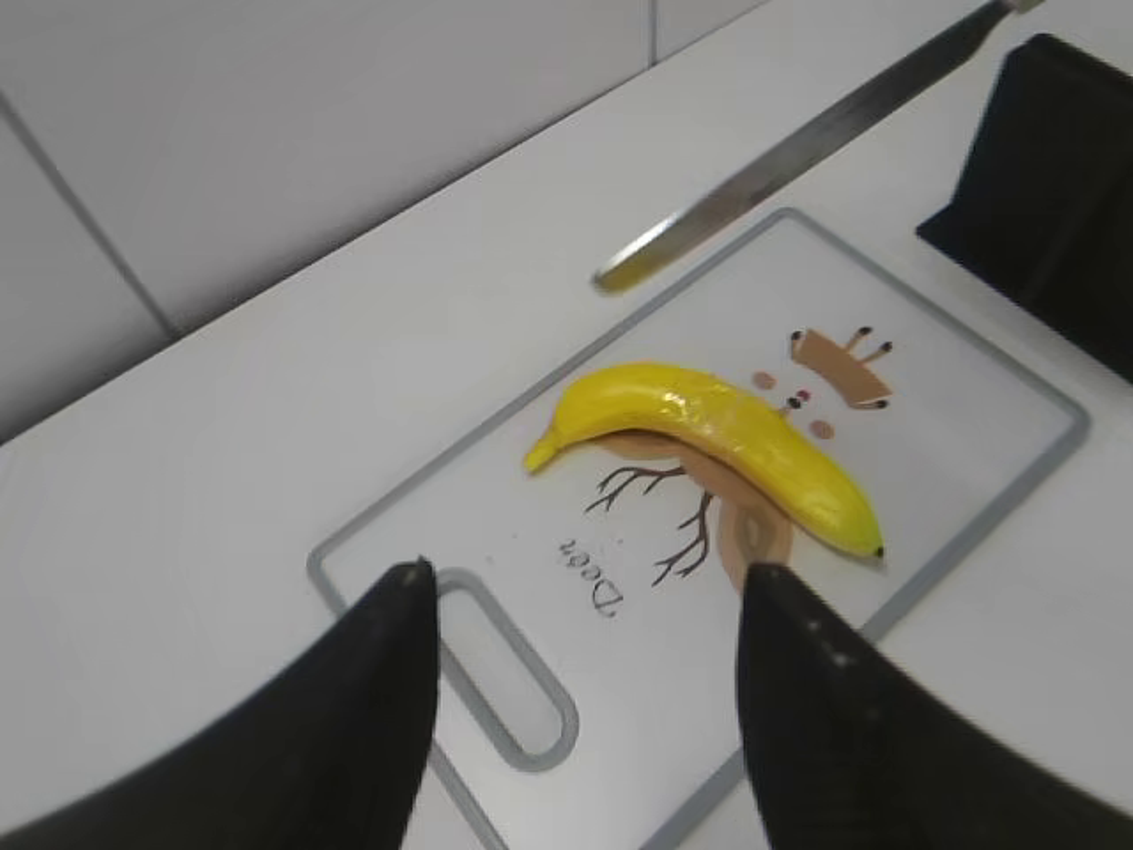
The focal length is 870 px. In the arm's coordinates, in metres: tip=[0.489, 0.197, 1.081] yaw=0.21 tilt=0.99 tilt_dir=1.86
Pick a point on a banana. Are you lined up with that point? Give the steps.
Banana: pixel (691, 406)
Spot straight below the gripper: below the image
Gap right in the image ≈ 0.028 m
Gap up in the image ≈ 0.221 m
Image right, in the arm's axes = (cos(yaw), sin(yaw)) = (cos(0.21), sin(0.21)) = (0.978, 0.208)
Image up, in the arm's axes = (-sin(yaw), cos(yaw)) = (-0.208, 0.978)
Move = gap right × image right + gap up × image up = 0.028 × (0.978, 0.208) + 0.221 × (-0.208, 0.978) = (-0.019, 0.222) m
Goal = tip + move = (0.489, 0.197) + (-0.019, 0.222) = (0.470, 0.419) m
Length of the move = √((-0.019)² + 0.222²) = 0.223 m
Lined up (within 0.02 m)? 0.223 ≥ 0.02, so no
